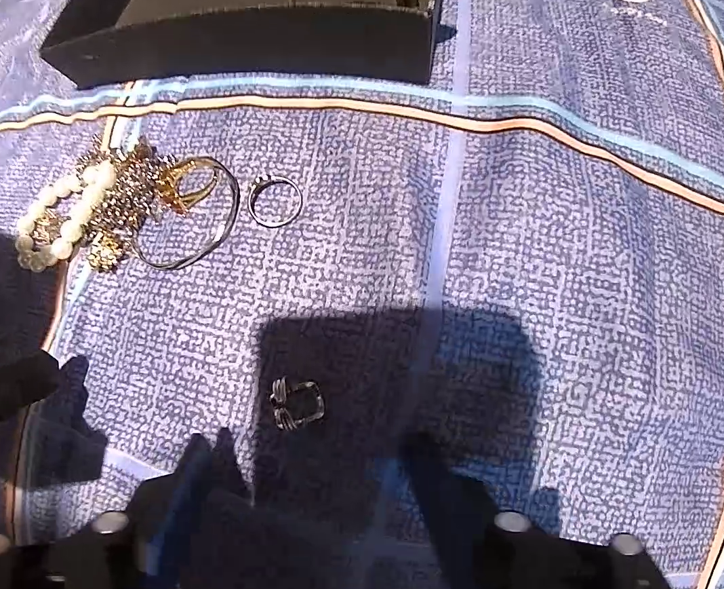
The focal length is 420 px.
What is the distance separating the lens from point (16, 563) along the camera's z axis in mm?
44

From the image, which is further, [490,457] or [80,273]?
[80,273]

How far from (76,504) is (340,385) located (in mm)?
118

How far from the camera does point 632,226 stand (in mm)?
127

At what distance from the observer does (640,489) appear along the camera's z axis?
0.354ft

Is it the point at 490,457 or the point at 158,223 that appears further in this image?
the point at 158,223

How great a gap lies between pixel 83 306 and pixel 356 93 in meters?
0.142

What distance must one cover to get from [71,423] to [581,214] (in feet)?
0.681

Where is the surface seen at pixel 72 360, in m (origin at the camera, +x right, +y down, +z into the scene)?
(-0.117, 0.025, 0.139)

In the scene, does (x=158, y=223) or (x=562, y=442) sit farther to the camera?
(x=158, y=223)

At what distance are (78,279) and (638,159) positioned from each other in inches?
9.32

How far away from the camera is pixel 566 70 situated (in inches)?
5.83

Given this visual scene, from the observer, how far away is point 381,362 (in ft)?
0.421

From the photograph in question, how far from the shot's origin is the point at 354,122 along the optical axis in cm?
15.0

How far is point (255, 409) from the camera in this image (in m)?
0.128

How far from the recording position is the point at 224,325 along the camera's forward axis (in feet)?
0.447

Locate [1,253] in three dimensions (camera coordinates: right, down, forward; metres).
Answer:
(-0.184, -0.027, 0.156)

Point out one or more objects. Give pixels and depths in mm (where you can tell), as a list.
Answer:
- black box (255, 40): 143 mm
- small ring (297, 404)
